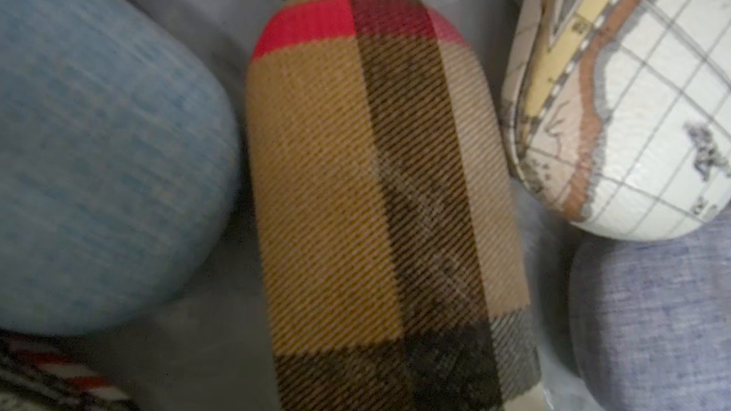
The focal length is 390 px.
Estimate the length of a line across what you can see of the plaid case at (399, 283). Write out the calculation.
True span ≈ 5.5 cm
Endpoints: (267, 302), (523, 267)
Span in the image = √((523 - 267)² + (302 - 267)²) = 258 px
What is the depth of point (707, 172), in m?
0.084
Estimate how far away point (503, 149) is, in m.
0.093
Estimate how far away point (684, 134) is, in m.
0.081
